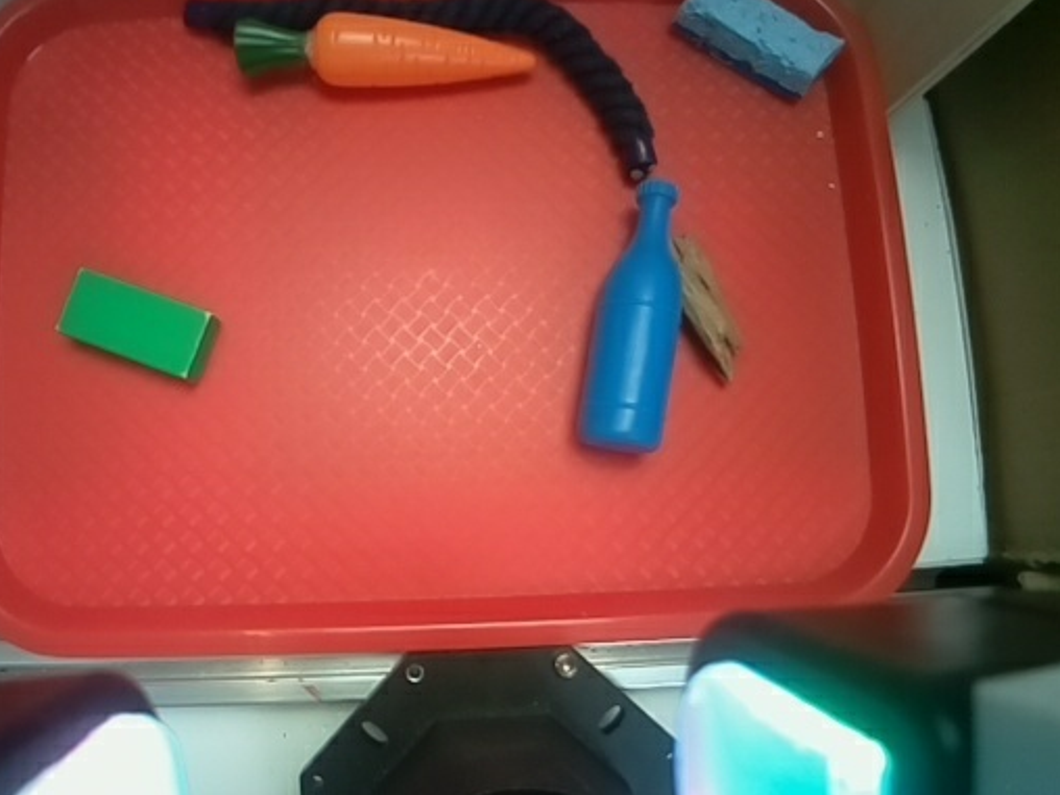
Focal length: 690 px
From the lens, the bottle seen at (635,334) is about 26.5 centimetres away.
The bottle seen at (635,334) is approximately 3.2 centimetres in width.
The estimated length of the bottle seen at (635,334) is 11.2 centimetres.
